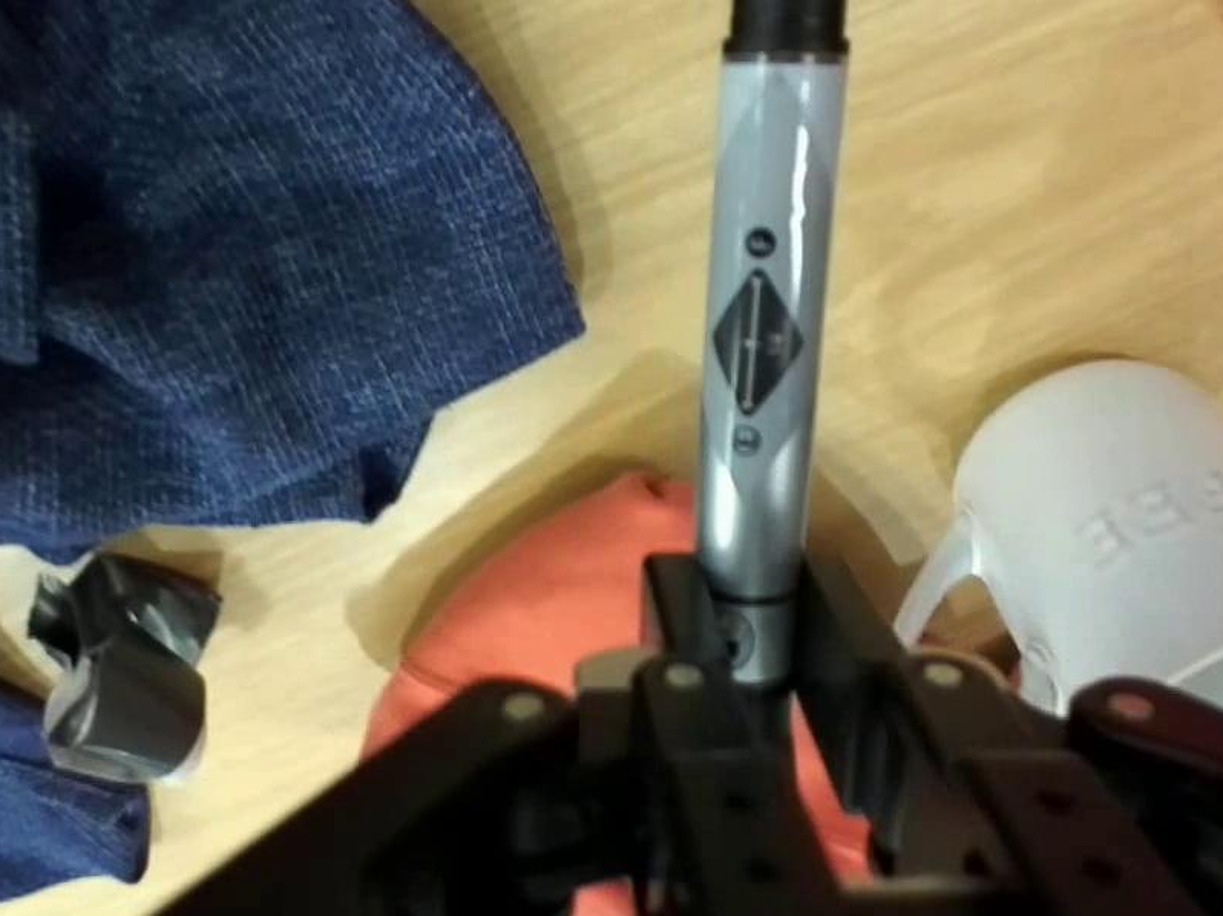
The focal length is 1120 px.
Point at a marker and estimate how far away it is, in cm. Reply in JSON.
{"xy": [785, 52], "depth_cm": 13.4}
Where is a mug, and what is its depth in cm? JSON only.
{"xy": [1167, 569], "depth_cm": 30.5}
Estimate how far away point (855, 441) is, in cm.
38.3
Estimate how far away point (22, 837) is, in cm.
45.8
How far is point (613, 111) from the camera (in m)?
0.307
